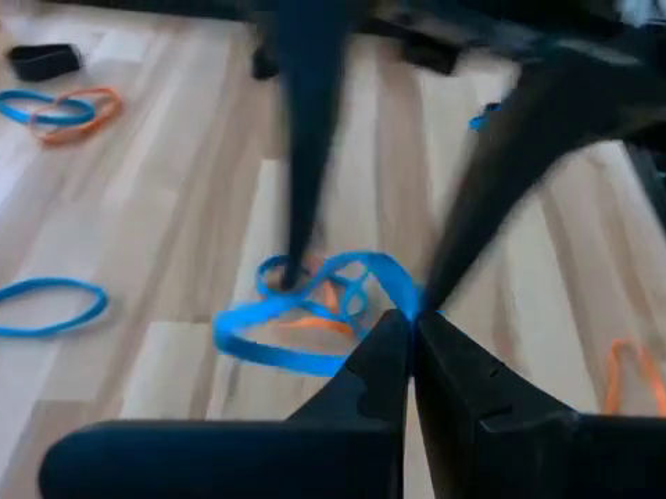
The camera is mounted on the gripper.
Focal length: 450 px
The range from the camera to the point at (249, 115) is 39 centimetres.
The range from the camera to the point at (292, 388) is 25 centimetres.
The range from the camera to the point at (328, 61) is 10 centimetres.
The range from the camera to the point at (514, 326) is 28 centimetres.
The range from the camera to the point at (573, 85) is 10 centimetres.
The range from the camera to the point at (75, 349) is 26 centimetres.
